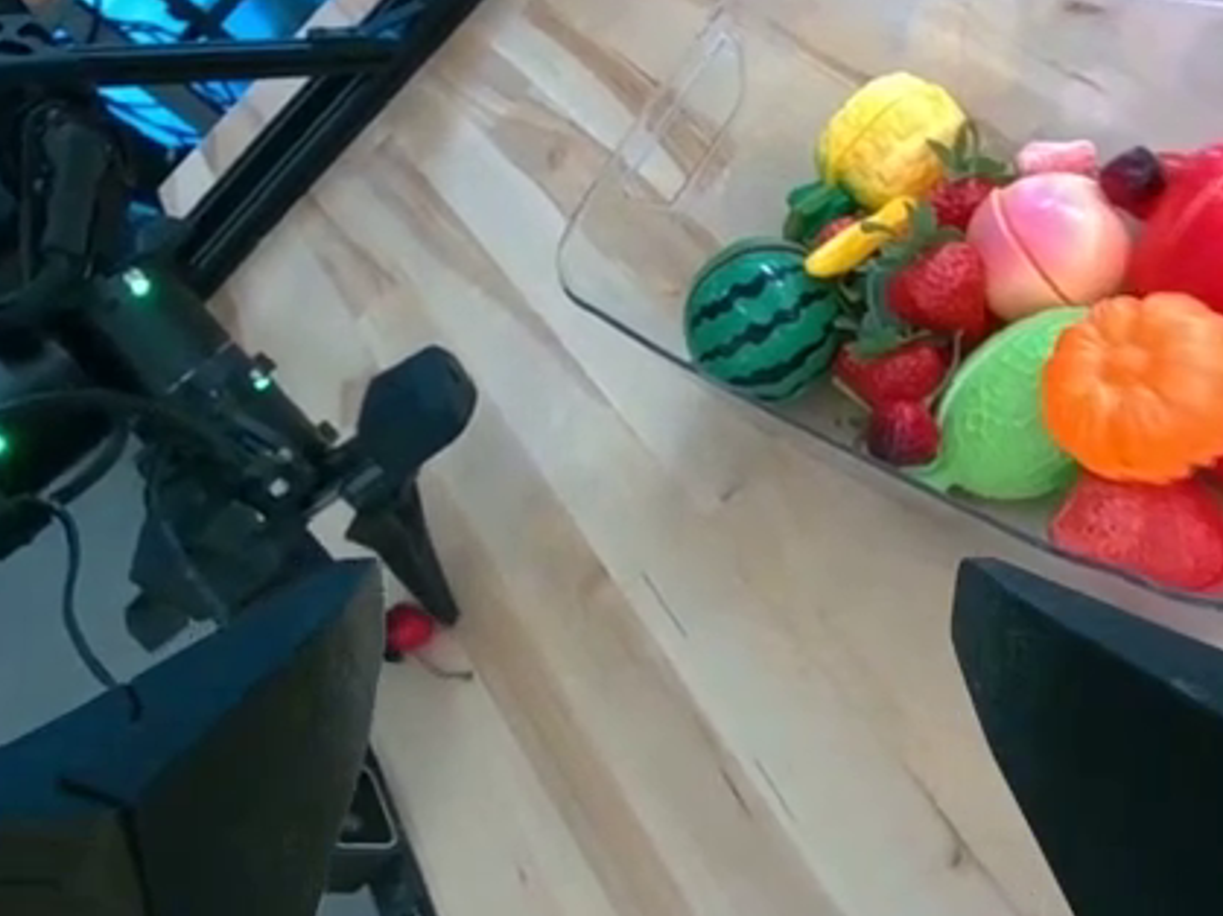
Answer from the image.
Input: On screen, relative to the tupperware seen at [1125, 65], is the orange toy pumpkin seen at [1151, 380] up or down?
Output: down
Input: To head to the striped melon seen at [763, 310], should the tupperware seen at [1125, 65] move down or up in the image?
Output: down
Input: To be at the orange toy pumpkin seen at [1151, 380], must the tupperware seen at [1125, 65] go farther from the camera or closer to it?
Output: closer
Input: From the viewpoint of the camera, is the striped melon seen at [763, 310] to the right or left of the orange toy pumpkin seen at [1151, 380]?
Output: left
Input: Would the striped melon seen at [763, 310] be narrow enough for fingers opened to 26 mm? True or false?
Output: false
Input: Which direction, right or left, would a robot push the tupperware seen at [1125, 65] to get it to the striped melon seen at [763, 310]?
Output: left
